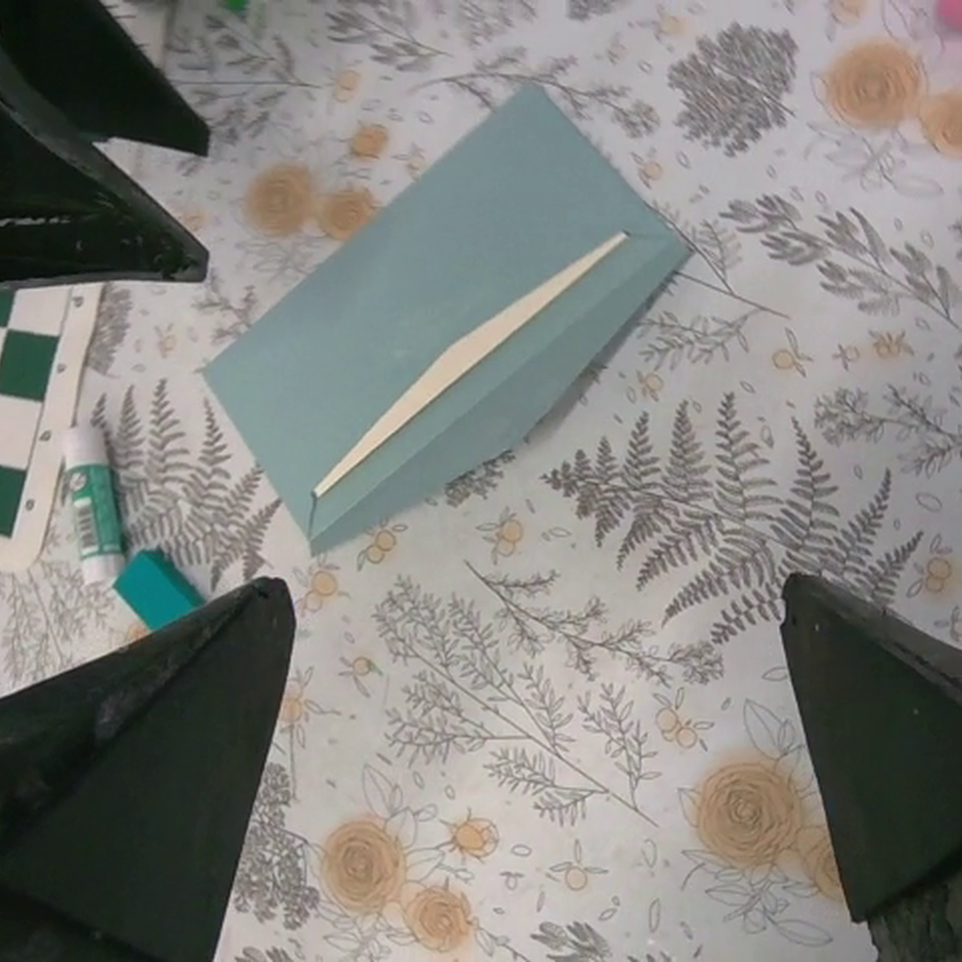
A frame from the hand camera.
- In this picture, the glue stick is left of the gripper or right? Return JSON.
- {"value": "left"}
- Give the distance from the end effector fingertips to the envelope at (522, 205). [meters] Return JSON.
- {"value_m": 0.30}
- how much further forward from the jaw tips to the glue stick
[meters] Return JSON.
- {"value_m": 0.22}
